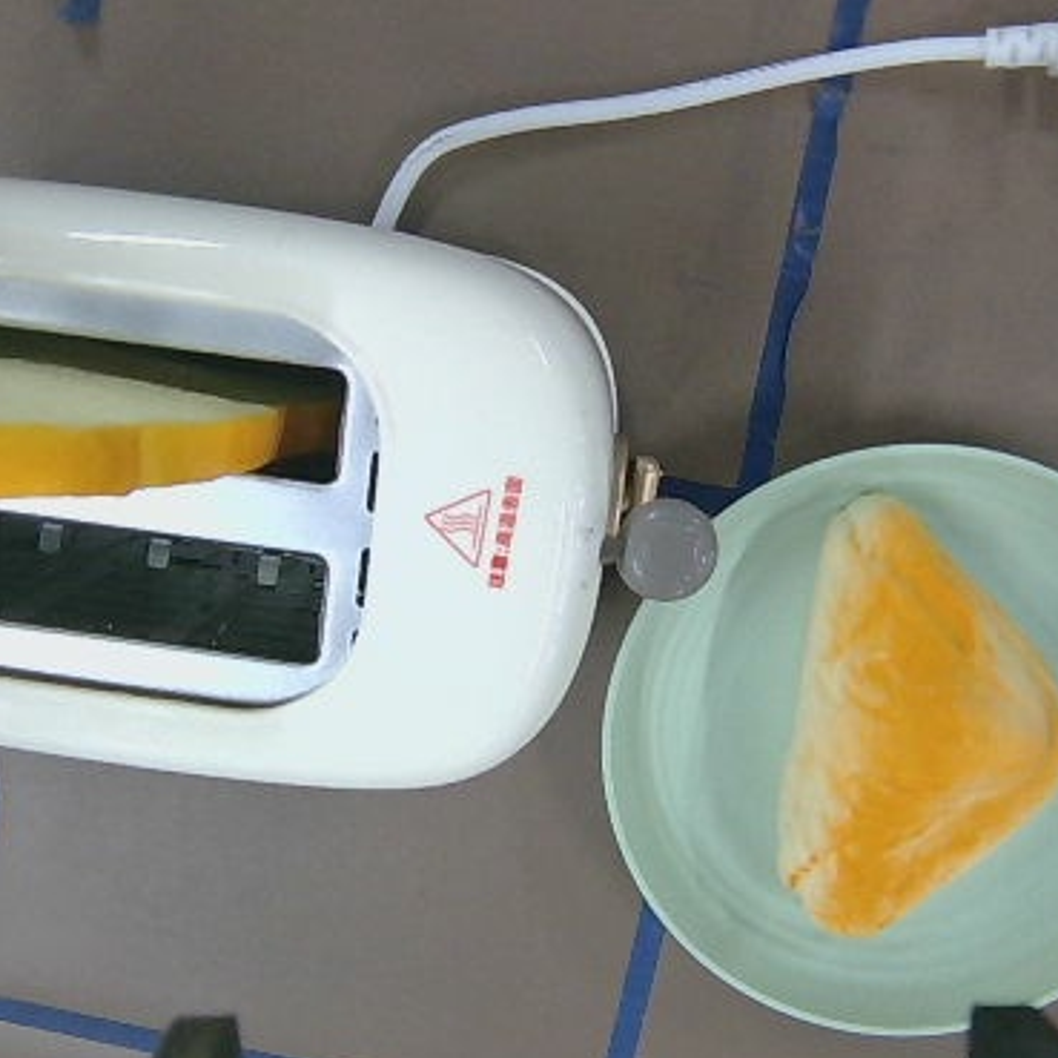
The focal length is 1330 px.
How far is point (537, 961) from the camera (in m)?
0.474
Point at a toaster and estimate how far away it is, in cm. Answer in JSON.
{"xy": [362, 612], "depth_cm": 29.5}
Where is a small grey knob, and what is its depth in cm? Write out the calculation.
Location: (669, 534)
Endpoints: (666, 500), (666, 597)
Apparent size = 597 - 500 = 97 px
Actual size ≈ 2.2 cm
Depth = focal length * actual size / apparent size = 1330 * 2.2 / 97 = 30.2 cm
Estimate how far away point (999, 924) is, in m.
0.447
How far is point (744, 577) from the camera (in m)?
0.435
